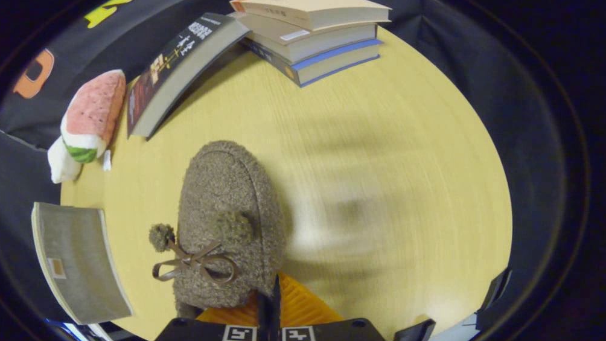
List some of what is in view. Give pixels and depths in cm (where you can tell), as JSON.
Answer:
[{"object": "yellow wooden table", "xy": [398, 151], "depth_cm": 21.1}, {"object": "grey book", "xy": [78, 259]}, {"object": "brown fuzzy shoe", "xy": [229, 211]}, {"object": "watermelon-slice plush", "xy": [87, 121]}, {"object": "dark book", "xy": [174, 72], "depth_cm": 19.1}]

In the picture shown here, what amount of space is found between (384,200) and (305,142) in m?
0.12

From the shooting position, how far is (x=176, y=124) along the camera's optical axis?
259 millimetres

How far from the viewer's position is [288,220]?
0.639 feet

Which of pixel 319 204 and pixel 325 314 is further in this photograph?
pixel 319 204

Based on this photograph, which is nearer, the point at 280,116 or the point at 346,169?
the point at 346,169

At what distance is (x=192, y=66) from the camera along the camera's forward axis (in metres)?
0.20

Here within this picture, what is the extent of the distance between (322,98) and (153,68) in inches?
12.35

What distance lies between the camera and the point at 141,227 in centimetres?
20.5

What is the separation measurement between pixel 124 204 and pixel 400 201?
1.352 ft

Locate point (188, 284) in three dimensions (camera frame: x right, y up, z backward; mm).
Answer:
(-70, -80, -84)

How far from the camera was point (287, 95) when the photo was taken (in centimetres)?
25.2

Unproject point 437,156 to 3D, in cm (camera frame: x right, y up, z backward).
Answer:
(17.4, 2.7, -20.5)

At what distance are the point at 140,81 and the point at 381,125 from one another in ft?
1.43

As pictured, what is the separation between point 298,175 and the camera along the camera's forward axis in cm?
21.1

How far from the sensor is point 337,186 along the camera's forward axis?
7.99 inches

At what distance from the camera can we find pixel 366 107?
0.23m
